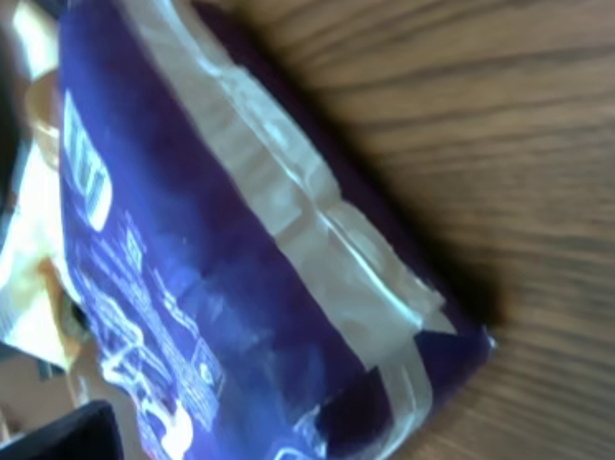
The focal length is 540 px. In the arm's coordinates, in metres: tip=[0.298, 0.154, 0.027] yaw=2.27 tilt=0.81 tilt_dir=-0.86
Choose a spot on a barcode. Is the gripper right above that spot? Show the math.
Barcode: pixel (86, 164)
Spot straight below the gripper: (376, 429)
Error right in the picture: about -0.082 m
Error up in the picture: about 0.033 m
Picture right, in the arm's axes = (cos(yaw), sin(yaw)) = (cos(2.27), sin(2.27)) = (-0.644, 0.765)
Picture up, in the arm's axes = (-sin(yaw), cos(yaw)) = (-0.765, -0.644)
Move = error right * picture right + error up * picture up = -0.082 * (-0.644, 0.765) + 0.033 * (-0.765, -0.644) = (0.028, -0.084) m
New position = tip + move = (0.298, 0.154) + (0.028, -0.084) = (0.326, 0.070) m
Length of the move = sqrt(0.028^2 + (-0.084)^2) = 0.089 m
Lined up (within 0.02 m)? 0.089 >= 0.02, so no
